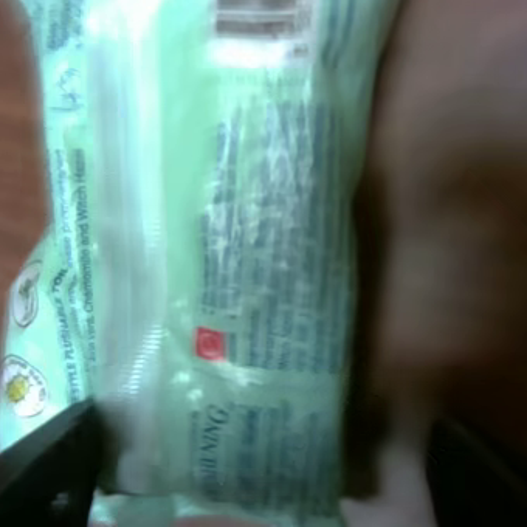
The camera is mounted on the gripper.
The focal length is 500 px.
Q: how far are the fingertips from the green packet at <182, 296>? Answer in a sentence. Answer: The Euclidean distance from the gripper fingertips to the green packet at <182, 296> is 3.2cm.
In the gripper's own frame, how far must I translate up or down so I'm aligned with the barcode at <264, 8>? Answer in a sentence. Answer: The gripper's vertical error to the barcode at <264, 8>, expressed in its own frame, is 7.2cm up.
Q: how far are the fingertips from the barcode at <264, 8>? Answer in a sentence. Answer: The Euclidean distance from the gripper fingertips to the barcode at <264, 8> is 7.3cm.
